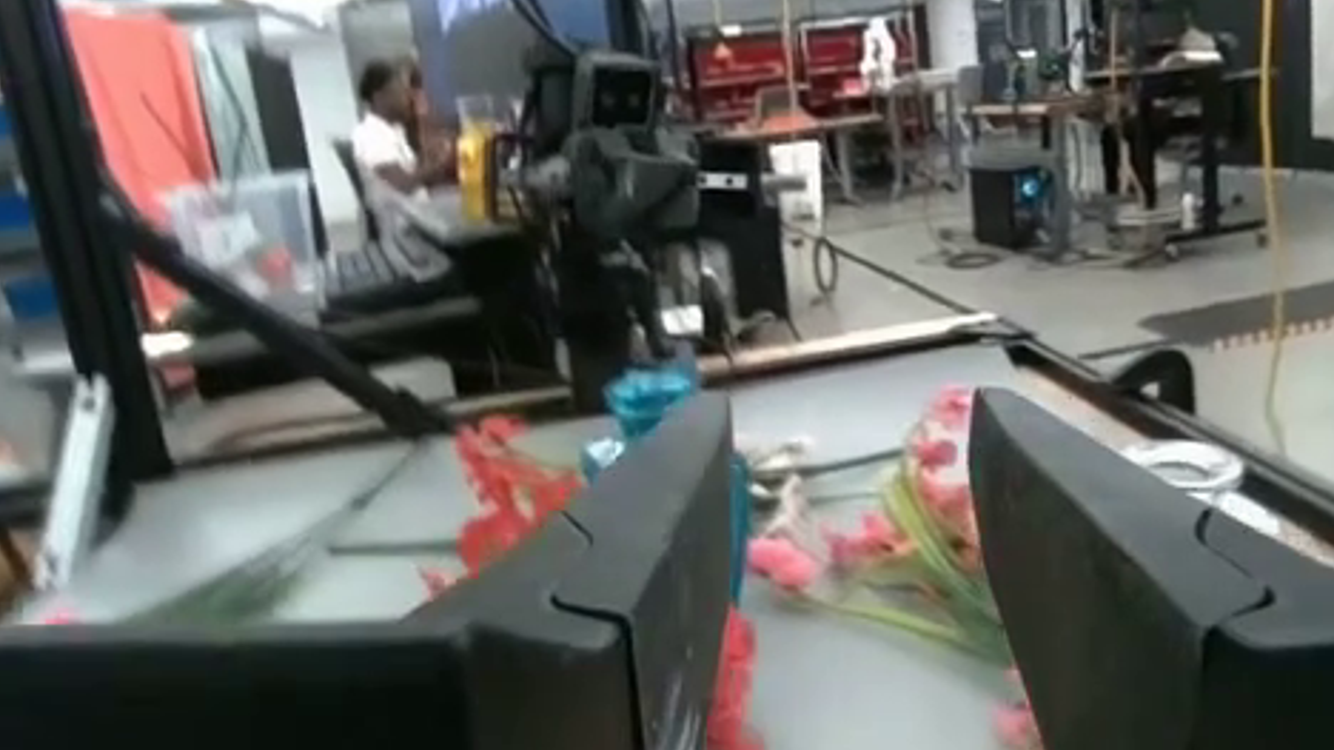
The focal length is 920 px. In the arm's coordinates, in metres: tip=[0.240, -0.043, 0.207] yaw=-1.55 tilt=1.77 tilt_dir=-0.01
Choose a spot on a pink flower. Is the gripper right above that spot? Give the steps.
Pink flower: at (782, 560)
Where the gripper would land: below the picture
Offset right in the picture ~ -0.020 m
Offset up in the picture ~ 0.344 m
Picture right, in the arm's axes = (cos(yaw), sin(yaw)) = (cos(-1.55), sin(-1.55)) = (0.021, -1.000)
Picture up, in the arm's axes = (-sin(yaw), cos(yaw)) = (1.000, 0.021)
Move = offset right * picture right + offset up * picture up = -0.020 * (0.021, -1.000) + 0.344 * (1.000, 0.021) = (0.344, 0.027) m
Goal = tip + move = (0.240, -0.043) + (0.344, 0.027) = (0.584, -0.016) m
Distance to move = sqrt(0.344**2 + 0.027**2) = 0.345 m
Lined up (within 0.02 m)? 0.345 >= 0.02, so no
